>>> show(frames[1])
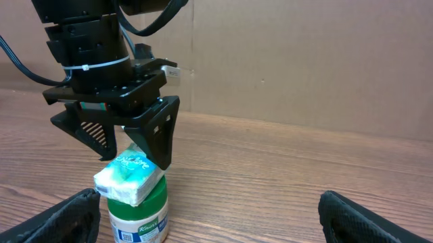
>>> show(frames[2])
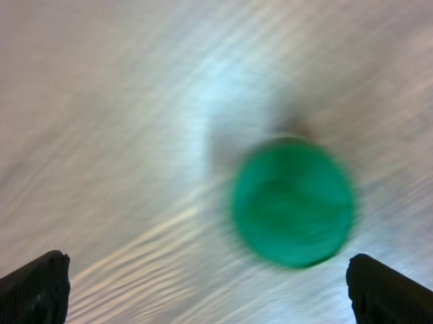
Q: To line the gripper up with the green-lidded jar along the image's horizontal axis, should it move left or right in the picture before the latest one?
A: left
